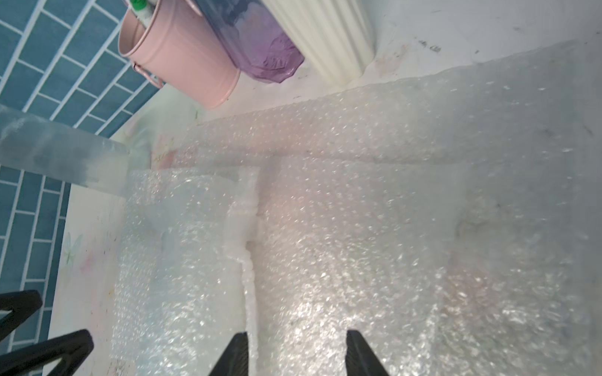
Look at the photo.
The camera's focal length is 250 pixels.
Estimate depth: the spot at (455, 29). Use a full sentence.
Answer:
The depth at the spot at (455, 29) is 214 millimetres.
which is deeper the spot at (432, 223) or the spot at (142, 86)
Use a full sentence.
Answer:
From the camera's viewpoint, the farther of the spot at (432, 223) and the spot at (142, 86) is the spot at (142, 86).
What's the z-distance of the spot at (468, 331) from the camera? Use a full sentence.
Answer:
The camera is separated from the spot at (468, 331) by 159 millimetres.
